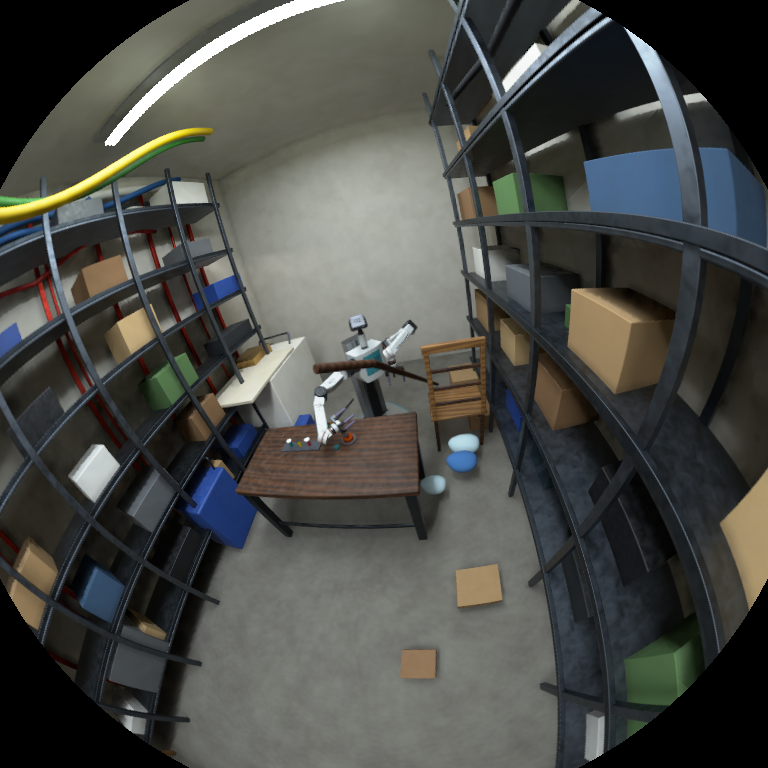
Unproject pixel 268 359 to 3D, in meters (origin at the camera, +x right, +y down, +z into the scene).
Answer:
(-1.440, -0.305, 3.008)

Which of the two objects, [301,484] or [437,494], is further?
[437,494]

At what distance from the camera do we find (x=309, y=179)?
2.766 metres

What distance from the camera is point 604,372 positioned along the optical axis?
70.8cm

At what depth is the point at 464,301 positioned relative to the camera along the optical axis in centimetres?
366.6

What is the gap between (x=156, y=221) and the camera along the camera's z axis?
153.1cm

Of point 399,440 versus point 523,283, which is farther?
point 399,440

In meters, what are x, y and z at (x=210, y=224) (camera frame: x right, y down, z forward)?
(-2.502, -2.300, 2.651)

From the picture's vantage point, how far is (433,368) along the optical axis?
3.915 meters

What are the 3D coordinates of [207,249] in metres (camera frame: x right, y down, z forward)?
(-1.963, -1.496, 2.145)

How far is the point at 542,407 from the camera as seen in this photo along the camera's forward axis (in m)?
1.399

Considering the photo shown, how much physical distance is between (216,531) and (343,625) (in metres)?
1.343

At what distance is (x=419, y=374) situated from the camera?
3861mm

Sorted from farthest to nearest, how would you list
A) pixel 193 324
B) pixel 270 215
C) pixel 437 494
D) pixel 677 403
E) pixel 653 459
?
pixel 270 215
pixel 193 324
pixel 437 494
pixel 677 403
pixel 653 459

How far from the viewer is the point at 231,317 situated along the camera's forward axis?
3207 millimetres

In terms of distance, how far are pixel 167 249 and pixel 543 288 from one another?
3.658 meters

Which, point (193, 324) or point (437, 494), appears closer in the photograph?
point (437, 494)

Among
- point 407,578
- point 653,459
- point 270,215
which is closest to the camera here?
point 653,459

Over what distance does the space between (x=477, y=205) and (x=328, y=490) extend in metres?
2.158

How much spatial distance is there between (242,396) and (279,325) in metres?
2.116

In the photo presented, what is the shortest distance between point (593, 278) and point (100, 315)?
3.672 metres

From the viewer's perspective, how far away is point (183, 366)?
1.823m

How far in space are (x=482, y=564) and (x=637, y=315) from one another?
181.9cm
